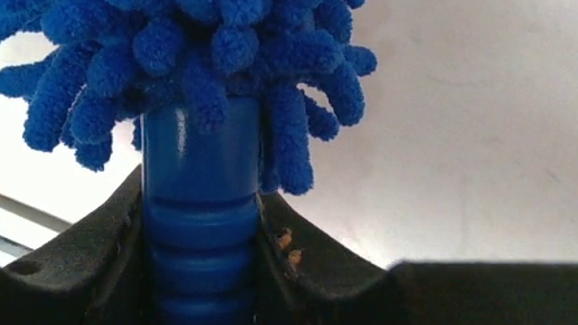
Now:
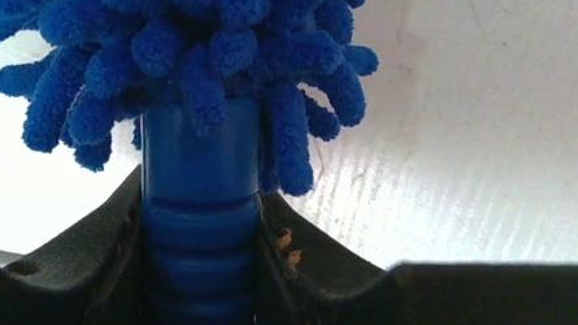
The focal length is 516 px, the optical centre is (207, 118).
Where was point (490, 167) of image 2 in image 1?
out of view
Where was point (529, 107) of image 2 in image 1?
out of view
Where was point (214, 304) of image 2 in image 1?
moved
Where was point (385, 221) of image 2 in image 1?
hidden
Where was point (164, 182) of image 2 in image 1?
on the gripper
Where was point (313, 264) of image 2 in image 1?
on the gripper
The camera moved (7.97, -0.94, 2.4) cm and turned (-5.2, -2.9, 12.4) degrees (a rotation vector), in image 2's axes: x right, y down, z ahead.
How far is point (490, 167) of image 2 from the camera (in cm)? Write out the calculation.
Match in image 1: out of view, so can't triangulate
Depth ~ 17.4 cm
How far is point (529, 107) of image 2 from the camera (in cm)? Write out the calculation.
Match in image 1: out of view, so can't triangulate
Depth ~ 16.9 cm
